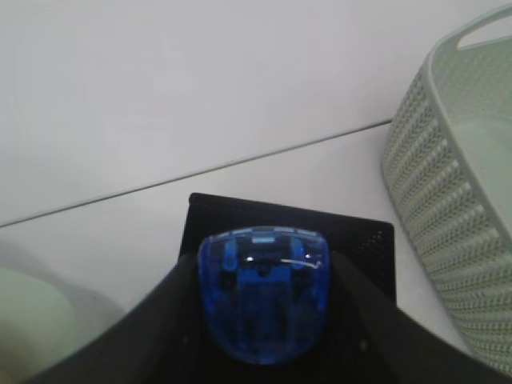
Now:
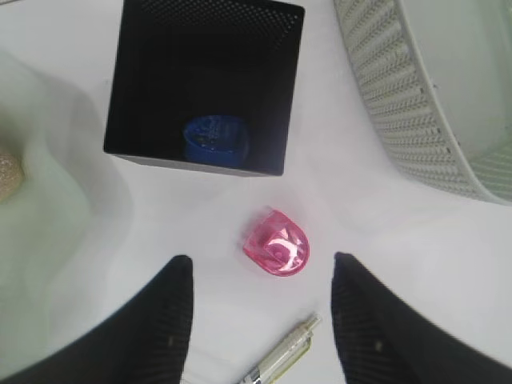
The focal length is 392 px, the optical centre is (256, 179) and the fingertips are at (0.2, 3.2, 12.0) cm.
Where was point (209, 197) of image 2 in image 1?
out of view
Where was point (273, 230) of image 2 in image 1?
out of view
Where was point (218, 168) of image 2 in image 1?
out of view
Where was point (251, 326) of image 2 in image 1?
out of view
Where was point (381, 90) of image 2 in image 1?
[459, 281]
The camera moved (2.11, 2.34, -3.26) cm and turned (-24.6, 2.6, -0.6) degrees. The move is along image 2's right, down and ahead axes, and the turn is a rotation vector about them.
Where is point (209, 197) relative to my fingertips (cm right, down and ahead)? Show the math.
In image 1: out of view, so can't triangulate
Estimated depth ≈ 26.3 cm
Right of the camera = (x - centre x) × depth / focal length = (209 - 256) × 26.3 / 392 = -3.2 cm
Down from the camera = (y - centre y) × depth / focal length = (197 - 179) × 26.3 / 392 = 1.2 cm
From the fingertips = (right, down, depth) - fingertips = (-3.2, 1.2, 26.3) - (0.2, 3.2, 12.0) = (-3.4, -2.0, 14.3) cm
Would closing now pinch that exact spot? no
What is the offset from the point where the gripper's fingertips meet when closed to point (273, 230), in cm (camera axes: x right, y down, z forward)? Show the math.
In image 1: out of view, so can't triangulate
Estimated depth ≈ 25.3 cm
Right of the camera = (x - centre x) × depth / focal length = (273 - 256) × 25.3 / 392 = 1.1 cm
Down from the camera = (y - centre y) × depth / focal length = (230 - 179) × 25.3 / 392 = 3.3 cm
From the fingertips = (right, down, depth) - fingertips = (1.1, 3.3, 25.3) - (0.2, 3.2, 12.0) = (0.9, 0.1, 13.3) cm
Would closing now pinch that exact spot? no
